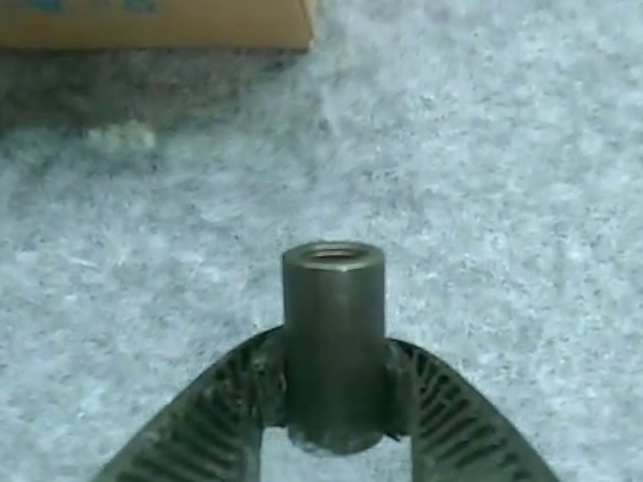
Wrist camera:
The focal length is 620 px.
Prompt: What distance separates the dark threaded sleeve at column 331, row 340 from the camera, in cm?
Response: 11.0 cm

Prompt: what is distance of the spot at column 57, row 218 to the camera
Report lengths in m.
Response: 0.173 m

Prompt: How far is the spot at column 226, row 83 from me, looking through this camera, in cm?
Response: 17.3 cm

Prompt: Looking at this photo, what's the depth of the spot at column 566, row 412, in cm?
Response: 15.1 cm

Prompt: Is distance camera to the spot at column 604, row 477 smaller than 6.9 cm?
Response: No

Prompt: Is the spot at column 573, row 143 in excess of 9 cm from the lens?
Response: Yes

